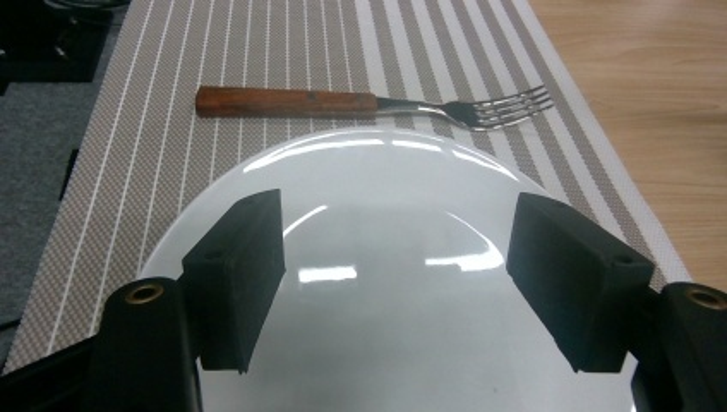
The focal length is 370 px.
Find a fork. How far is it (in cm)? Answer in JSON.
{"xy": [220, 102], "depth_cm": 19.9}
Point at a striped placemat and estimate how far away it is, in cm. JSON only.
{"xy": [434, 50], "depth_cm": 26.1}
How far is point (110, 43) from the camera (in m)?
1.061
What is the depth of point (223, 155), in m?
0.193
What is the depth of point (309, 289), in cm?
16.0
